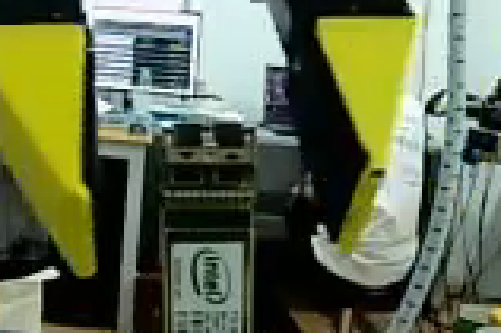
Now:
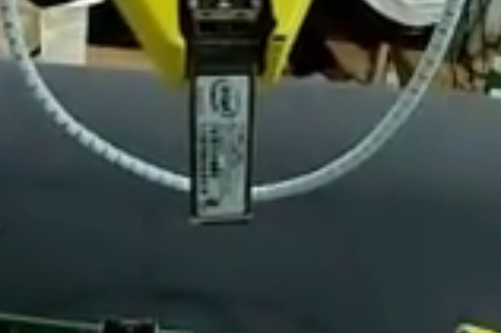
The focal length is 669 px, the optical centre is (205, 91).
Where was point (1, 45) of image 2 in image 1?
out of view
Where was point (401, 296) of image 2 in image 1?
out of view
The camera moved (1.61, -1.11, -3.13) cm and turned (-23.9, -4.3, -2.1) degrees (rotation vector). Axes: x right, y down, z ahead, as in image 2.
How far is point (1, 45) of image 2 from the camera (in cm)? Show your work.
In image 1: out of view, so can't triangulate
Depth by eye ≈ 138.9 cm
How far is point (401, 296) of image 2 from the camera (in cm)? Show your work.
In image 1: out of view, so can't triangulate
Depth by eye ≈ 40.3 cm
